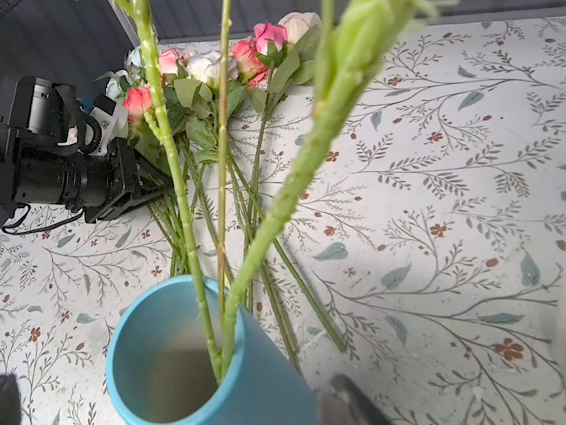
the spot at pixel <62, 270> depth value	54.8 cm
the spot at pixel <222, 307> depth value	20.8 cm
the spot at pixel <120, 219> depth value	57.6 cm
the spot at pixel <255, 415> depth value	19.8 cm
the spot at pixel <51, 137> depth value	37.9 cm
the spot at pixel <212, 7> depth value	79.0 cm
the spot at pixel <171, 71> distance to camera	58.9 cm
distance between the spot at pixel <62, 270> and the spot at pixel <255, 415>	45.6 cm
